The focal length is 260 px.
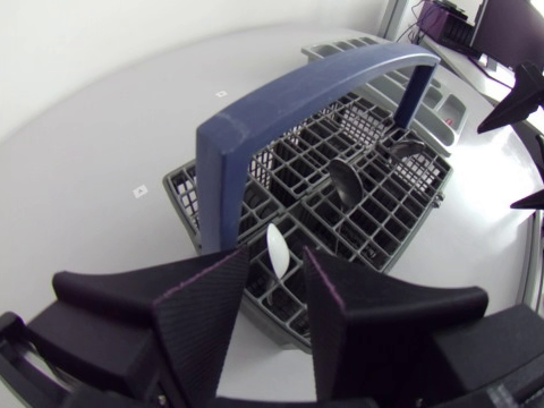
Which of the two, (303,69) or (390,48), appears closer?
(303,69)

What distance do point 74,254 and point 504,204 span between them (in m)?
0.704

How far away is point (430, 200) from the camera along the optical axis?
17.8cm

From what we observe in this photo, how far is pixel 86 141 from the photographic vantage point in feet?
1.111

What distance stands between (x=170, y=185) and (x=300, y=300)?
11.1 centimetres

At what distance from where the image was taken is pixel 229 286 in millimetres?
88

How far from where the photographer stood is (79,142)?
1.105 ft

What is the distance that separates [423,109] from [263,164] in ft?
1.357

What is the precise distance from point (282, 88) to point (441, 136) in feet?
1.575

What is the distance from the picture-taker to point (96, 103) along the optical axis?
395 millimetres

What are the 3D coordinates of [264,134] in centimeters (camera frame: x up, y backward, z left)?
(2.0, -7.3, 0.2)

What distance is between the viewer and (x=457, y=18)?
0.781 metres

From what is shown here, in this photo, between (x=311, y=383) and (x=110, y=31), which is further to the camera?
(x=110, y=31)

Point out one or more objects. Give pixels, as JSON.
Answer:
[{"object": "grey compartmented tray", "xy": [342, 45]}]

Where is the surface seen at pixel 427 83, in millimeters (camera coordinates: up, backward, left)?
(103, -174, -134)

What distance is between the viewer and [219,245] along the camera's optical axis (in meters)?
0.101

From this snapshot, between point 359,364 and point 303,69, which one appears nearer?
point 359,364

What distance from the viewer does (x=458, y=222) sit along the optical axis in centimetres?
31.6
